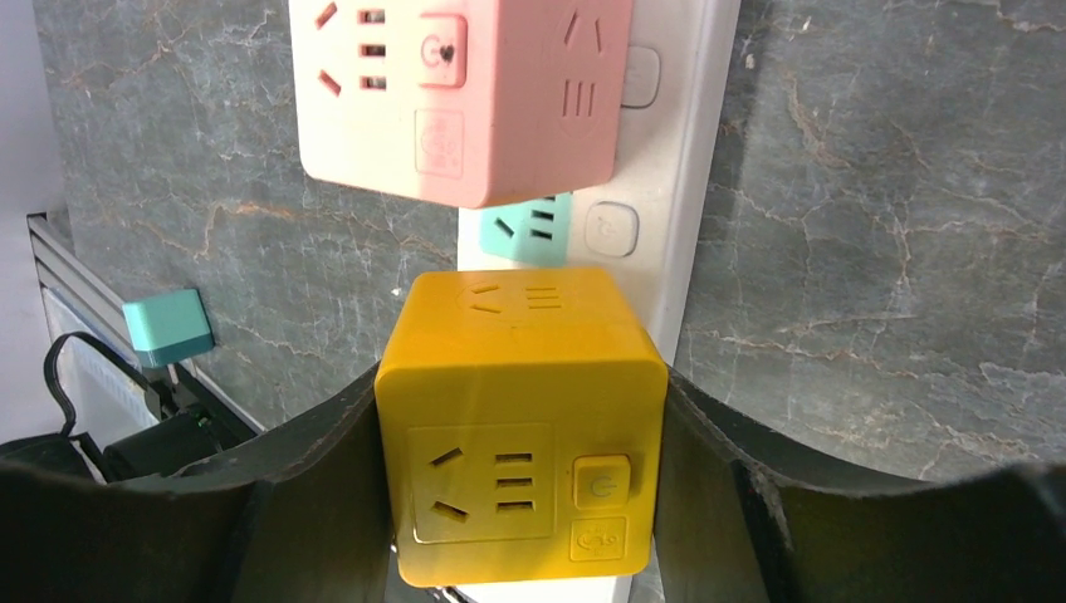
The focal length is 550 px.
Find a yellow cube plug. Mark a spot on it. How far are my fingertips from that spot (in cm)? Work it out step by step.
Where the fingertips would meet: at (524, 364), depth ≈ 15.0 cm
Yellow cube plug: at (519, 386), depth ≈ 10.7 cm
Forward = object depth - fingertip depth = 10.7 - 15.0 = -4.3 cm
Right of the fingertips ≈ 0.0 cm
Down from the fingertips ≈ 0.0 cm
Total distance = √(forward² + right² + down²) = √((-4.3)² + 0.0² + 0.0²) = 4.3 cm
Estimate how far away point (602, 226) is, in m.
0.160
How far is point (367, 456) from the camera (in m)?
0.103
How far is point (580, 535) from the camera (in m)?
0.119
